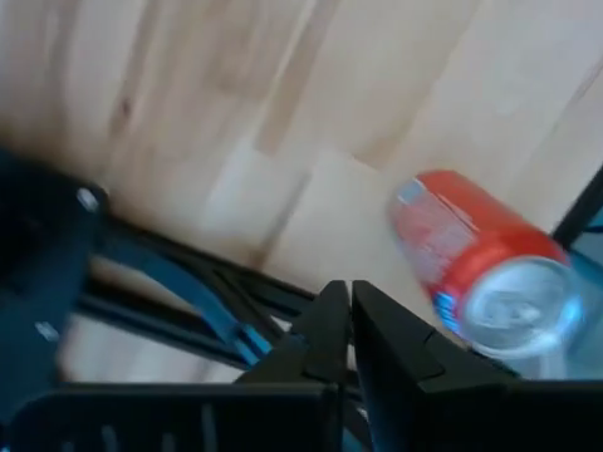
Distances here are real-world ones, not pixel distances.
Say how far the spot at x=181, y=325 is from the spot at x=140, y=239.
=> approx 2.8 in
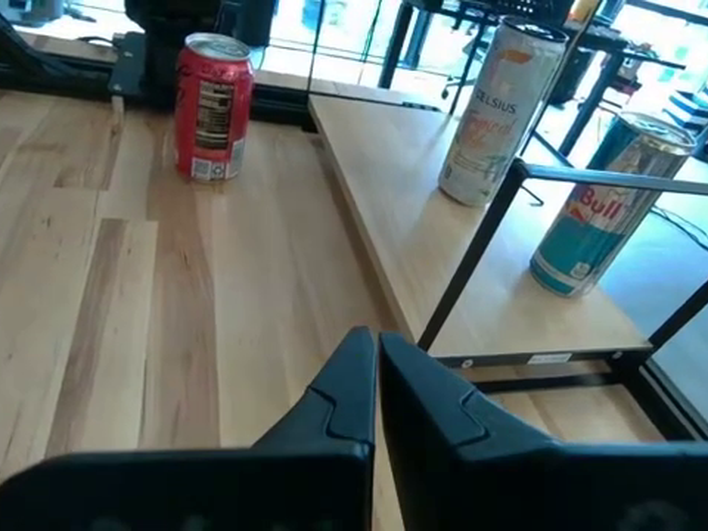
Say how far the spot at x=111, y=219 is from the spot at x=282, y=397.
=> approx 8.5 in
